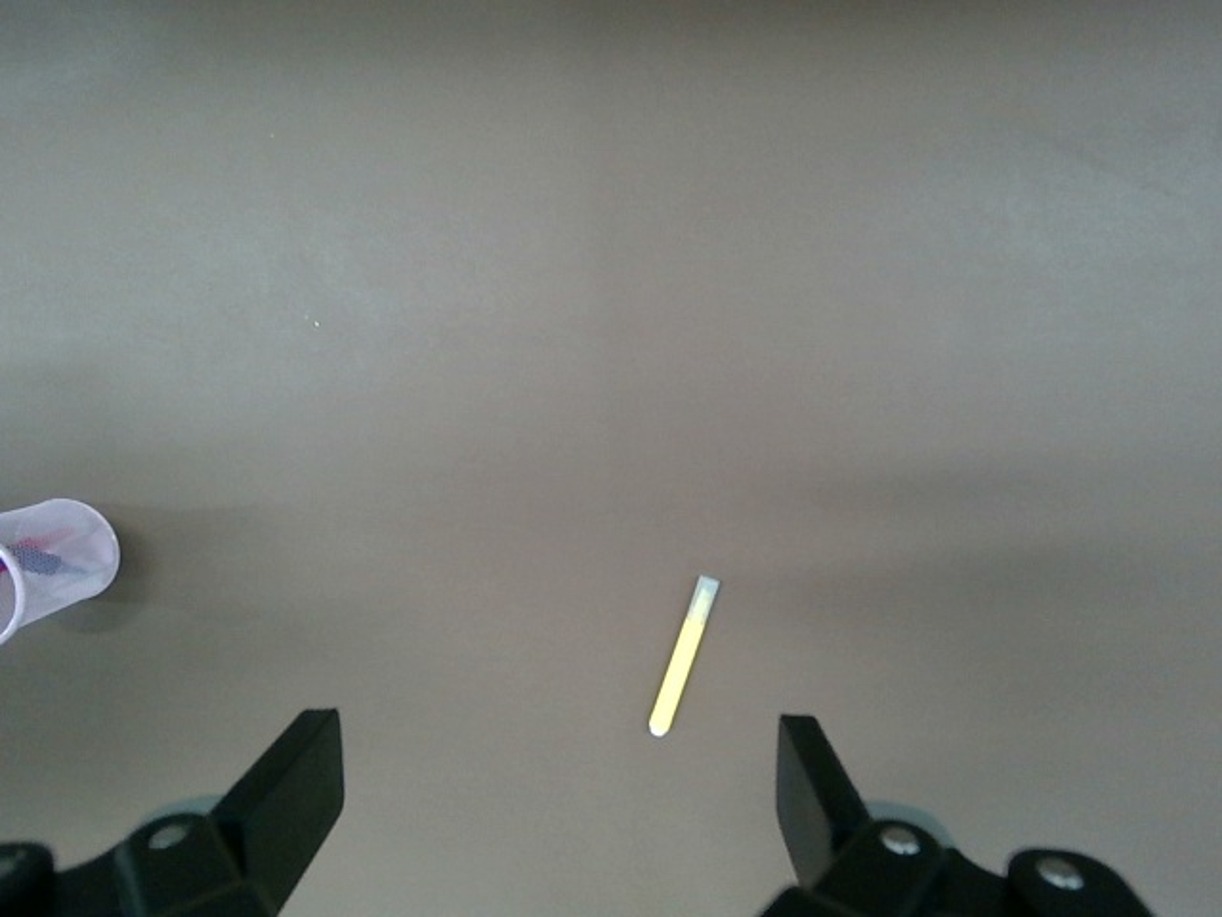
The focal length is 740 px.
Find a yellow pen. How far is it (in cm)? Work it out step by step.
Pixel: (684, 660)
Opposite edges: (655, 736), (710, 578)
Span in pixels = sqrt((710 - 655)^2 + (736 - 578)^2) = 167 px
Actual span: about 13.5 cm
Distance from the camera = focal length * actual span / span in pixels = 740 * 13.5 / 167 = 59.8 cm
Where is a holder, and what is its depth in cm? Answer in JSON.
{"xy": [54, 554], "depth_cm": 51.3}
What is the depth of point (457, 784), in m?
0.60
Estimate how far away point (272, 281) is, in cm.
54.3
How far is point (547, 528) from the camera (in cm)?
56.4
